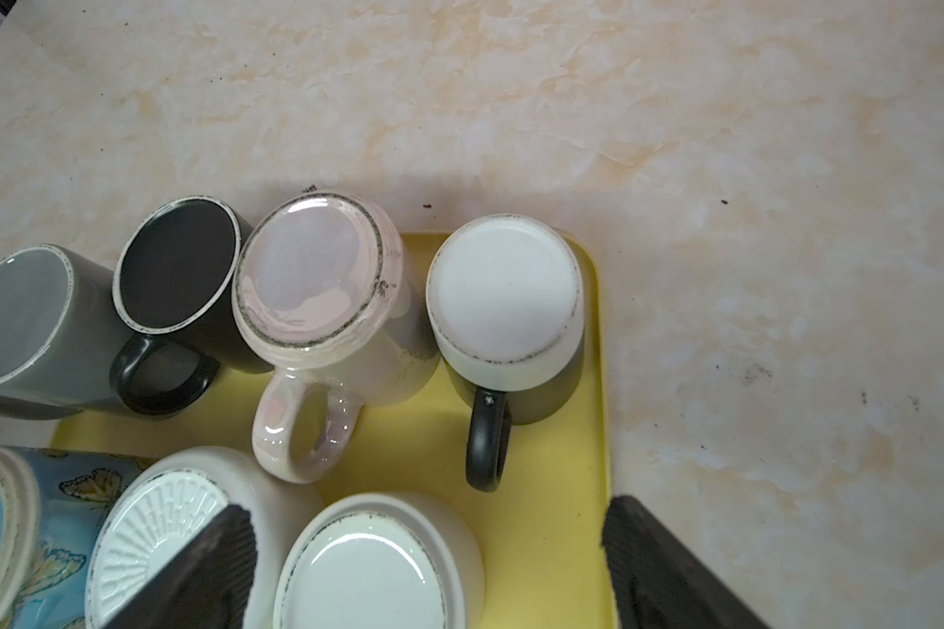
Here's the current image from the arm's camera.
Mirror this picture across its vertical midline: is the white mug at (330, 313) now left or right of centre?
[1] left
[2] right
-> 2
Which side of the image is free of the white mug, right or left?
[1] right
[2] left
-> 1
